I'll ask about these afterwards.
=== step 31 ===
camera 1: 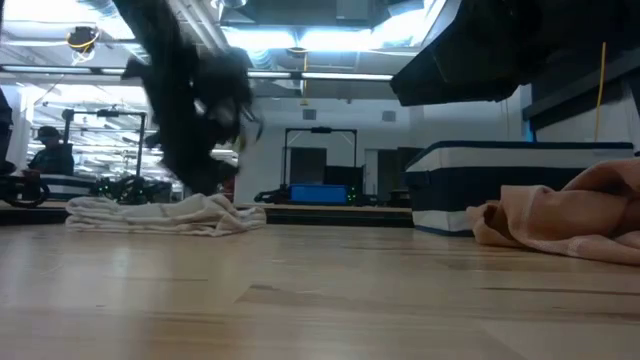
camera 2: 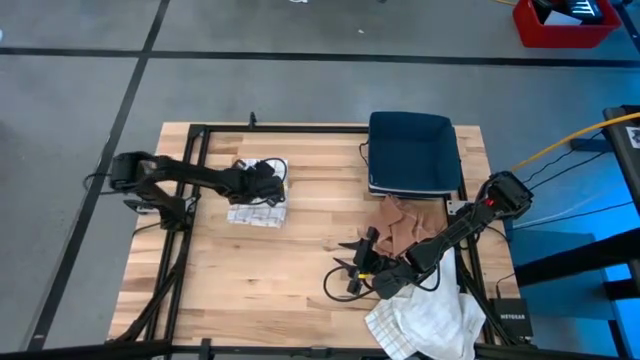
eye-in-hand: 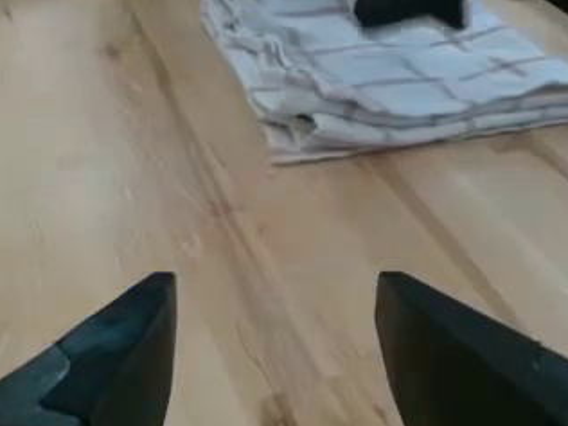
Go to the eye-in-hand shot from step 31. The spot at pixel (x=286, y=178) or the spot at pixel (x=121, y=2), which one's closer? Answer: The spot at pixel (x=286, y=178)
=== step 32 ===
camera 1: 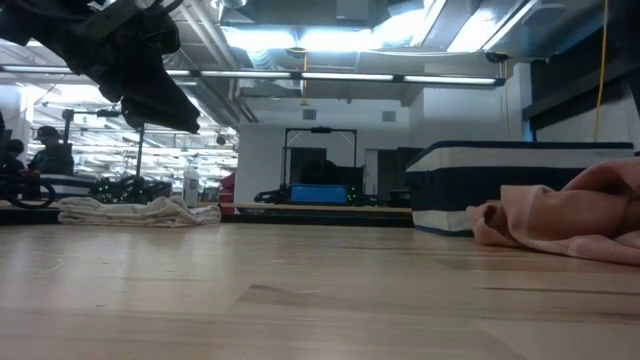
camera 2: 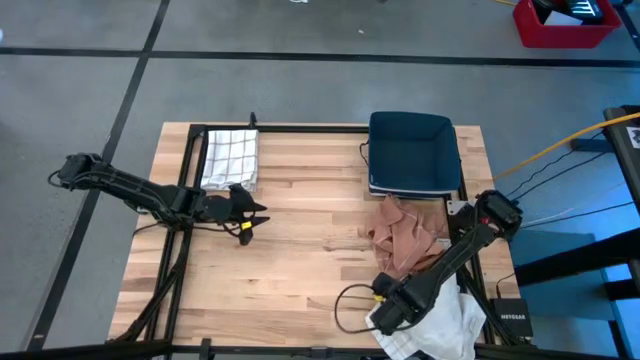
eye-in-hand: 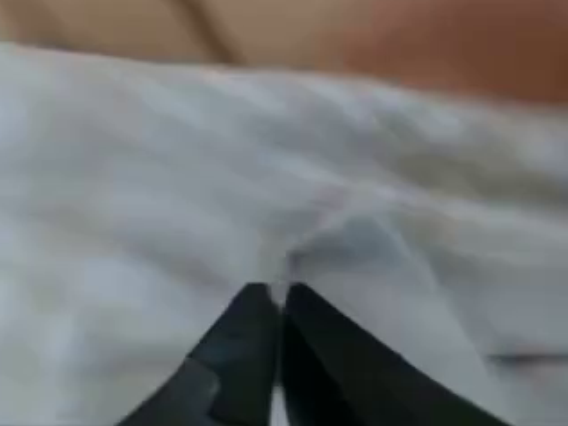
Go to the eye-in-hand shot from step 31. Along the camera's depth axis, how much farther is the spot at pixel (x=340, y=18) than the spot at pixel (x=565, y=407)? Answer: 41.1 cm
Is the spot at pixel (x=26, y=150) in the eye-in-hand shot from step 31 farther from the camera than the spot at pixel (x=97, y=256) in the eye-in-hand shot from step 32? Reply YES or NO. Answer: YES
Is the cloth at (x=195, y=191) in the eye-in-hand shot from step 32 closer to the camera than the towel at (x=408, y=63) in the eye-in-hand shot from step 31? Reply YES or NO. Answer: YES
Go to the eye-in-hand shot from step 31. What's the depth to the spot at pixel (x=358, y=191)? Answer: 33.1 cm
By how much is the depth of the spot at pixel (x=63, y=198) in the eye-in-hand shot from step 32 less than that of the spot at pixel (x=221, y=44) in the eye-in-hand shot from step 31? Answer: 30.0 cm
